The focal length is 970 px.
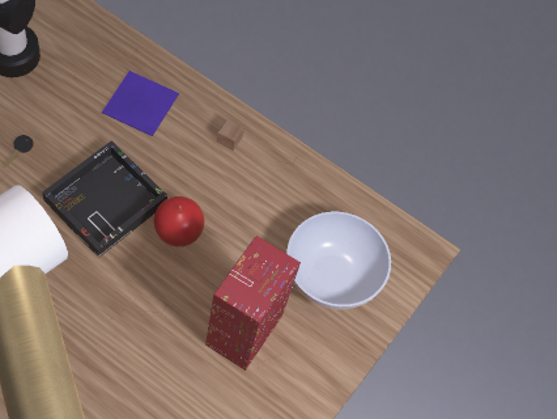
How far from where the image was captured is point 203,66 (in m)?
2.222

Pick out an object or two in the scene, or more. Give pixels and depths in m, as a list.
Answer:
- tray [105,198]: 1.331 m
- box [250,301]: 1.104 m
- tile [140,102]: 1.412 m
- cube [230,134]: 1.374 m

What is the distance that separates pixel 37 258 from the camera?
0.831m

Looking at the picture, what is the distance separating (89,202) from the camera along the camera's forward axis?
132.5 cm

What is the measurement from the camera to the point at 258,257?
113.2 cm

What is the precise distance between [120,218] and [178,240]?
10.1cm

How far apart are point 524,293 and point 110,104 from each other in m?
1.041

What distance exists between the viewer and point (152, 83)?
1.430 m

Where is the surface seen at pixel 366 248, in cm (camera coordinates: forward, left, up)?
(132.3, -11.8, -5.2)

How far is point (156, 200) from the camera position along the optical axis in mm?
1314

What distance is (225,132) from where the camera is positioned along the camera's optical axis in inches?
54.11

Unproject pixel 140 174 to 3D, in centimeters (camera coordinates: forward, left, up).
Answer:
(133.0, 19.0, 4.8)

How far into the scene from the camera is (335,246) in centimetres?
133.5
